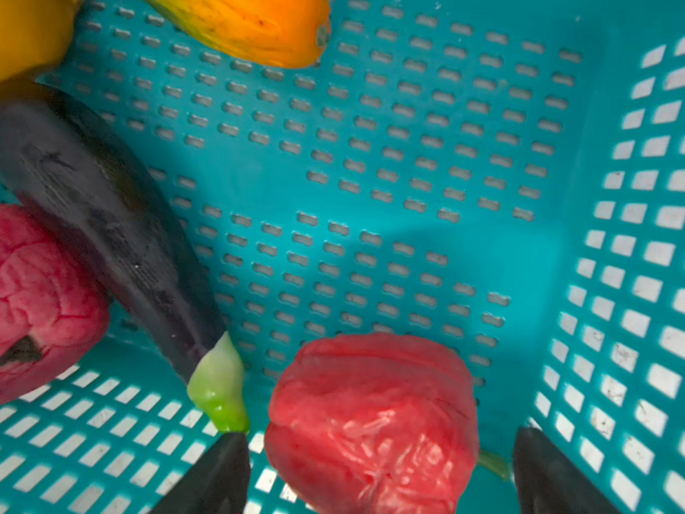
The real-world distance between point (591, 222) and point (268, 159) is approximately 5.5 inches.
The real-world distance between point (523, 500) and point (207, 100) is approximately 7.3 inches.
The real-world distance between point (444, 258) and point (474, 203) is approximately 1.0 inches.
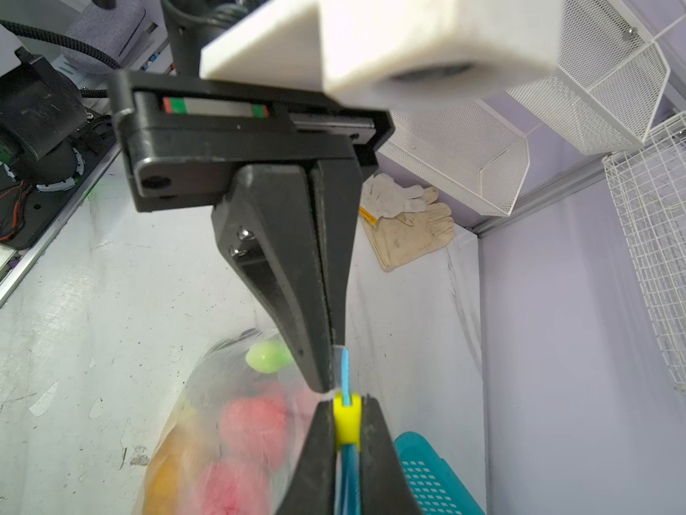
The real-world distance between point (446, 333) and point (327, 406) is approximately 21.0 inches.
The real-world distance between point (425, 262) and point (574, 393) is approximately 12.1 inches.
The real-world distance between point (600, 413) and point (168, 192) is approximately 23.1 inches.
